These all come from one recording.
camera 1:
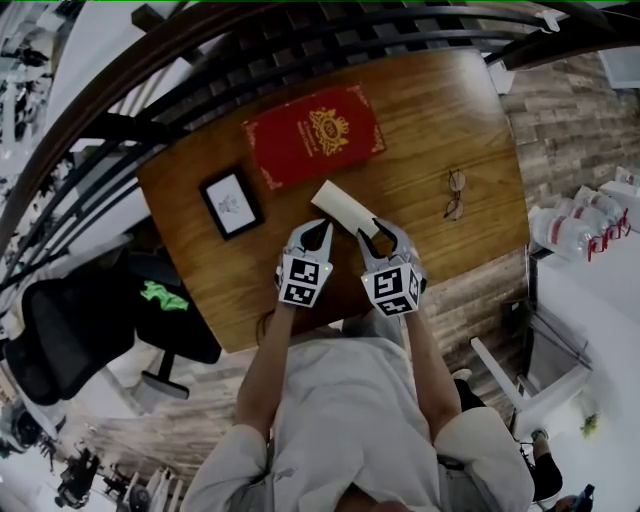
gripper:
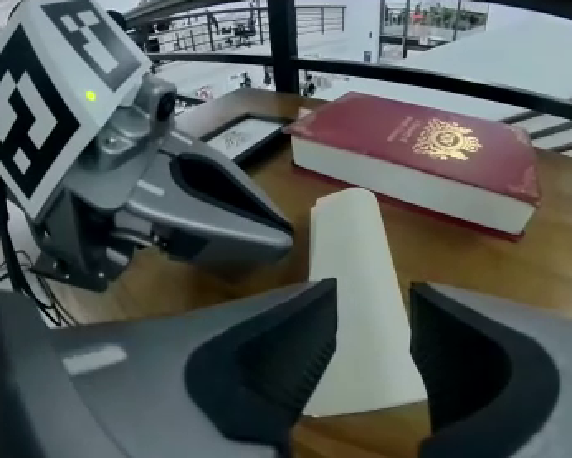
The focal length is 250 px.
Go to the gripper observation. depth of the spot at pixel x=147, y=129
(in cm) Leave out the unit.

13.7

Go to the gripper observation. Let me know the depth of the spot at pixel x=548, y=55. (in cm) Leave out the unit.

76.0

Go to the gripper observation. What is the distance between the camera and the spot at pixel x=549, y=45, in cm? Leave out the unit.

71.3

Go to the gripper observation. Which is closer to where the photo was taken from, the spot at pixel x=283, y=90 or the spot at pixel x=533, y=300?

spot at pixel x=533, y=300

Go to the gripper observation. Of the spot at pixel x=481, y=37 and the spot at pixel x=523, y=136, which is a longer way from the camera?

spot at pixel x=481, y=37

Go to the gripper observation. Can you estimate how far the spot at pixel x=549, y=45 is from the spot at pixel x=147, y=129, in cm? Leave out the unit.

211.1

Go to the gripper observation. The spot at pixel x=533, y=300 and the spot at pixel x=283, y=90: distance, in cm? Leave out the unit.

67.6

